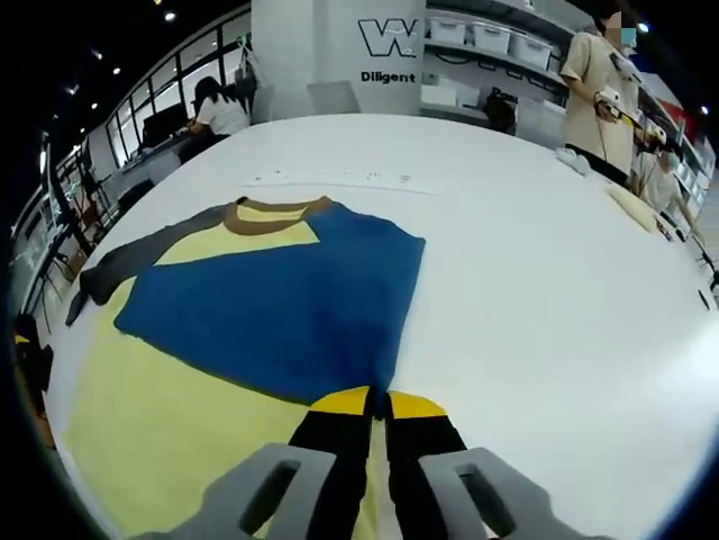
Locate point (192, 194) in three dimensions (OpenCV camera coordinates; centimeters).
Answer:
(-33.8, -16.5, 32.6)

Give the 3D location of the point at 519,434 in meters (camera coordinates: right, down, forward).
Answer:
(0.089, 0.092, 0.101)

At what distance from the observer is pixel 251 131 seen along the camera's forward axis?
673 mm

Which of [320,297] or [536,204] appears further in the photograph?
[536,204]

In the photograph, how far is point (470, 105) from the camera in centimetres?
149.5

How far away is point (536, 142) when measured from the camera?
1135mm

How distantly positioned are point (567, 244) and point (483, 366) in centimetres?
21.5

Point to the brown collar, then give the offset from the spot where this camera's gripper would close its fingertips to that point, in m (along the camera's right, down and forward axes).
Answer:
[275, 216], offset (-0.118, -0.128, 0.111)

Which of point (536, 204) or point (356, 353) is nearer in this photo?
point (356, 353)

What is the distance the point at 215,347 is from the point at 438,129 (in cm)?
68.2

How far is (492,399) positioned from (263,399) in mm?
138

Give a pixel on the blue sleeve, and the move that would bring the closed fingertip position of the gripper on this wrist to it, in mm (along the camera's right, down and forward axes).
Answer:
(281,304), offset (-74, -40, 27)

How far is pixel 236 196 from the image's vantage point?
0.957 ft

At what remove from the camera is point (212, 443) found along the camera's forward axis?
3.73 inches

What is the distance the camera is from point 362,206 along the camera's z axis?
0.826 feet

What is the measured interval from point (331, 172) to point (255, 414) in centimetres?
31.6

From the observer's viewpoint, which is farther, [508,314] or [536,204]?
[536,204]

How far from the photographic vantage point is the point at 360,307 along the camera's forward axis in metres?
0.149

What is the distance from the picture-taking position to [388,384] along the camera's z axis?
119mm
